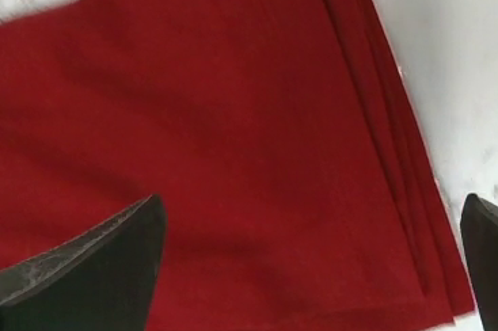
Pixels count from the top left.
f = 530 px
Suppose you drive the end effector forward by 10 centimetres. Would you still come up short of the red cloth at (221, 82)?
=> No
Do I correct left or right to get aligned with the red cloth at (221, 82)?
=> left
